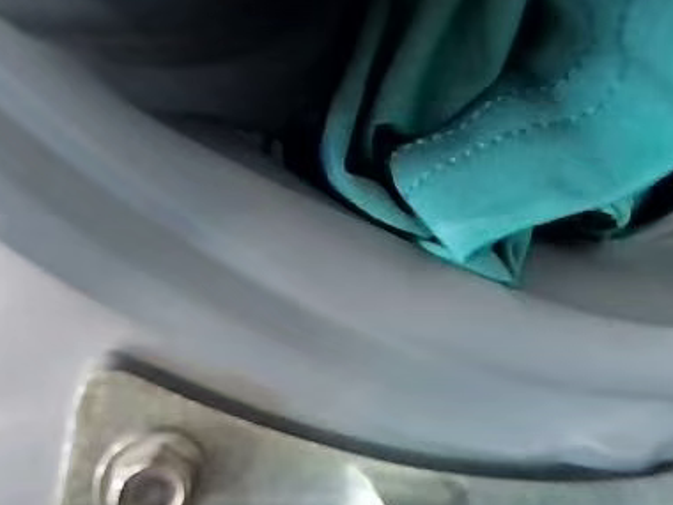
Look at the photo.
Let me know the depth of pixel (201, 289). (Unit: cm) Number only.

6.6

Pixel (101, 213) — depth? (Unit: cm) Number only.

6.6

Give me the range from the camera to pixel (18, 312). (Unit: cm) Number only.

7.8

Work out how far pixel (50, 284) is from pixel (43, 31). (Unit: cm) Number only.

3.3

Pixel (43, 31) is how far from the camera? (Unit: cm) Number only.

7.5

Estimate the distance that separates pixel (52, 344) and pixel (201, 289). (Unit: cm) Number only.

2.8

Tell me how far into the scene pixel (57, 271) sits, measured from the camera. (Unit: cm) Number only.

6.8

